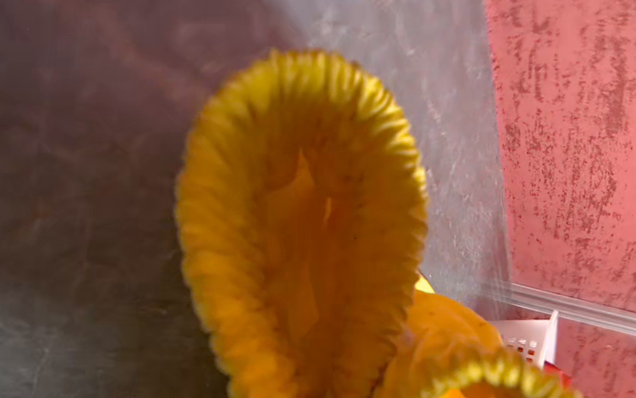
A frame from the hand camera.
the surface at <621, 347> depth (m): 0.796
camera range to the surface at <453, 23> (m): 0.369
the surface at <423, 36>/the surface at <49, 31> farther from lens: surface at <423, 36>
